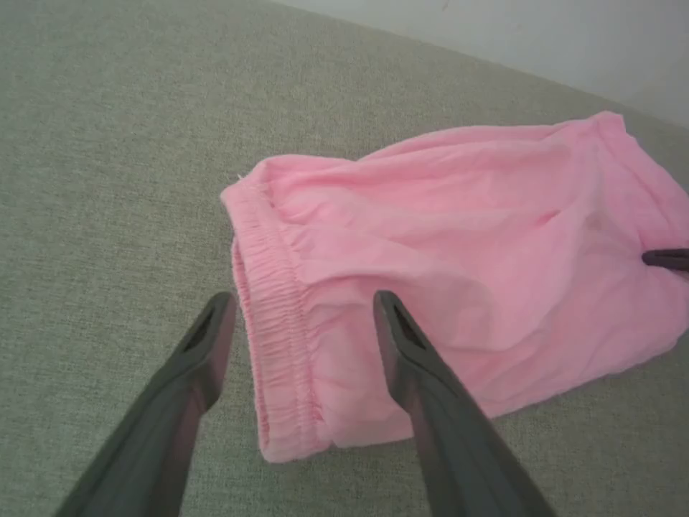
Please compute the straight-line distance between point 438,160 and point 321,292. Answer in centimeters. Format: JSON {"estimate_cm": 12.1}
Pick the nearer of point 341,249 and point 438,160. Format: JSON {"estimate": "point 341,249"}
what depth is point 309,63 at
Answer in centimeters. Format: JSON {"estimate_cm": 27.9}
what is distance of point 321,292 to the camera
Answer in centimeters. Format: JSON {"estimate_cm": 13.5}
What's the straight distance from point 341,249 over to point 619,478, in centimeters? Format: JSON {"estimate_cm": 20.6}
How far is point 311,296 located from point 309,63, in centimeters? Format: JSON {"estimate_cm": 22.5}
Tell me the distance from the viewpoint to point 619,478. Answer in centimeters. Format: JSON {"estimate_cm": 20.0}
